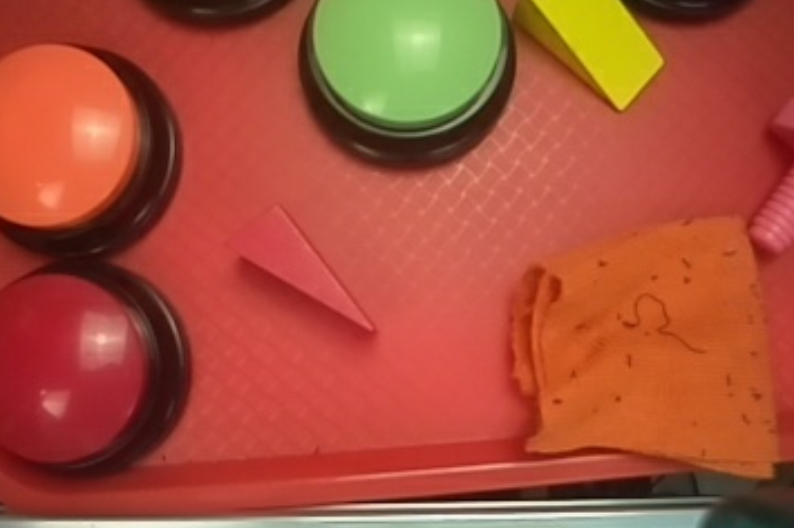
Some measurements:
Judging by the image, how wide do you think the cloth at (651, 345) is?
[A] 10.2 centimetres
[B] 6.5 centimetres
A
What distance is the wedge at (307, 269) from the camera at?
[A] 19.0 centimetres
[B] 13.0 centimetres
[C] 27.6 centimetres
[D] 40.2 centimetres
C
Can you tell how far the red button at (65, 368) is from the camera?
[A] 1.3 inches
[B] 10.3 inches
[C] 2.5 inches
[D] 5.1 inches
B
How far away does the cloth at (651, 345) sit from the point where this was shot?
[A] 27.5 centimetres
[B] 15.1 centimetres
A
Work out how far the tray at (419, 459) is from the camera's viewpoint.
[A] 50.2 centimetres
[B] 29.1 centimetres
B
